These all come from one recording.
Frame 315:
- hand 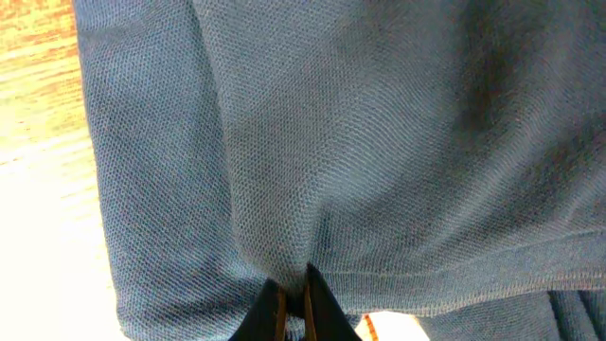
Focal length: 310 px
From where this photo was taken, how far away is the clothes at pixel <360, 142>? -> It's roughly 9.7 centimeters from the lens.
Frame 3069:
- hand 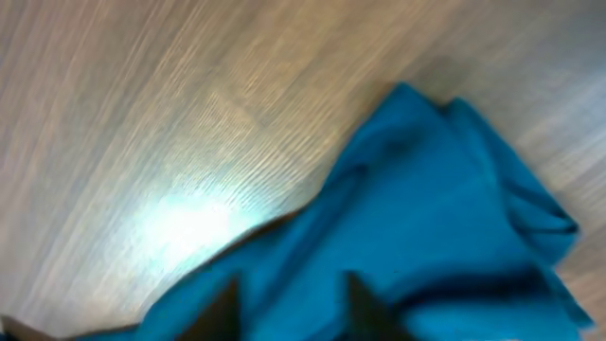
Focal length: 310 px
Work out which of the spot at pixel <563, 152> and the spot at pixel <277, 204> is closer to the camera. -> The spot at pixel <563, 152>, by the look of it.
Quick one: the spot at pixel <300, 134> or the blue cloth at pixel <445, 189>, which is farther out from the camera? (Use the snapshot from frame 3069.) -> The spot at pixel <300, 134>, by depth.
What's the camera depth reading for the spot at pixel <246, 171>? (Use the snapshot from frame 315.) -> Roughly 9.1 centimeters.
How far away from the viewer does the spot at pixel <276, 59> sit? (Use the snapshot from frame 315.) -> I'd say 9.1 centimeters.
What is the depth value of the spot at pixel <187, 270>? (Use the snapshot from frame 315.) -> About 10.0 centimeters from the camera.
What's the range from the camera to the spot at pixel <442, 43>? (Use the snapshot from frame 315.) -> The camera is 10.3 centimeters from the spot at pixel <442, 43>.
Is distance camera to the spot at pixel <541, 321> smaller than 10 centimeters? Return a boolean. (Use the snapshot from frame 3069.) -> False
